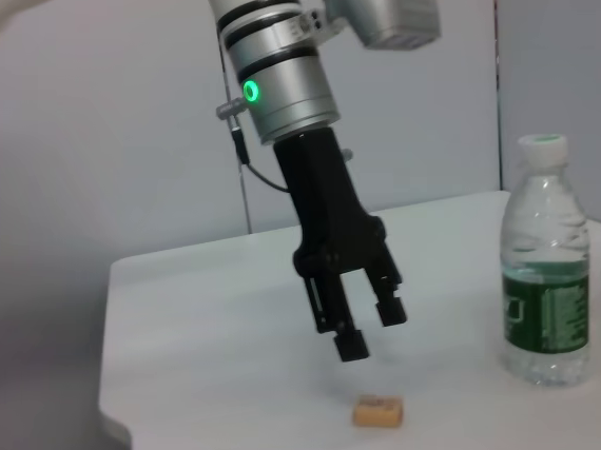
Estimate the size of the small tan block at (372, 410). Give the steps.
Real size: about 3.4 cm
Opposite edges: (353, 410), (403, 412)
Size in pixels = sqrt((403 - 353)^2 + (412 - 410)^2) = 50 px
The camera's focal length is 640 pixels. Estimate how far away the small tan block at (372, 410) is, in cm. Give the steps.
Depth = focal length * real size / size in pixels = 640 * 3.4 / 50 = 43.5 cm
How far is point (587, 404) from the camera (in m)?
0.44
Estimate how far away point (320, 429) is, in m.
0.44
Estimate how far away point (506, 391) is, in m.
0.47
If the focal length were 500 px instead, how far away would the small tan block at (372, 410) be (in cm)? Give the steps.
Depth = focal length * real size / size in pixels = 500 * 3.4 / 50 = 34.0 cm
